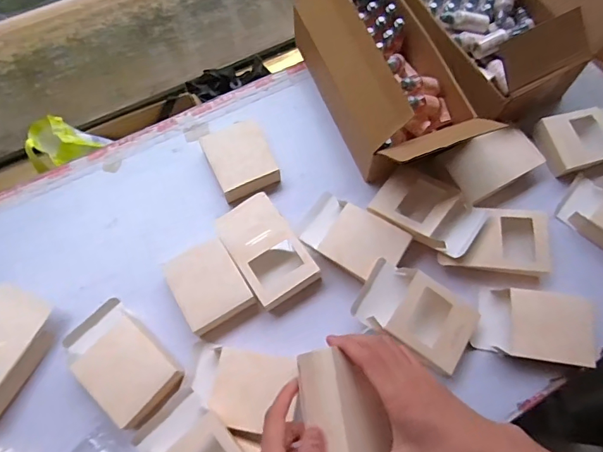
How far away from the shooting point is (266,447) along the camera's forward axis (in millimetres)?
341

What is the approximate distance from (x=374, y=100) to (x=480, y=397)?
1.371 feet

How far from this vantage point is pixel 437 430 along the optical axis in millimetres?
338

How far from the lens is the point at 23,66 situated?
160.0 cm

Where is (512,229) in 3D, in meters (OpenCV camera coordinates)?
(0.299, 0.004, 0.634)

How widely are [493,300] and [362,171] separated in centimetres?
26.6

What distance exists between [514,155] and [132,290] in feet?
2.026

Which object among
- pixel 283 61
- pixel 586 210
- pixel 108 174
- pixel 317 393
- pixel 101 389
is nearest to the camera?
pixel 317 393

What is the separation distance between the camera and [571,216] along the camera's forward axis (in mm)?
660

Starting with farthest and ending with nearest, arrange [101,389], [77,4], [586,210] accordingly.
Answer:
[77,4] → [586,210] → [101,389]

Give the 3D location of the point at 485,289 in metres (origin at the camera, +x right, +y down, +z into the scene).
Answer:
(0.262, 0.091, 0.641)

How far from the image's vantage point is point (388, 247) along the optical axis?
0.639m

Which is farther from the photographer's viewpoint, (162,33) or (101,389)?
(162,33)

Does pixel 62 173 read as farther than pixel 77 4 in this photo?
No

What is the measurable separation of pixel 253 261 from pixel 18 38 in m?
1.524

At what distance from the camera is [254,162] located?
68.0 cm

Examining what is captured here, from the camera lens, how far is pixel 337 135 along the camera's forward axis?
0.738 m

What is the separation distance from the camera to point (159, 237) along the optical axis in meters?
0.724

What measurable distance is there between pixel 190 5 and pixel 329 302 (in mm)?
1435

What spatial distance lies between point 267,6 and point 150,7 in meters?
0.432

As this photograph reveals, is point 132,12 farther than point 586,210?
Yes

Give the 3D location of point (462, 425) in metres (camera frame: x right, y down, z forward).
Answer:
(0.122, 0.151, 0.345)

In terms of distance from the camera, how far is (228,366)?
22.56 inches
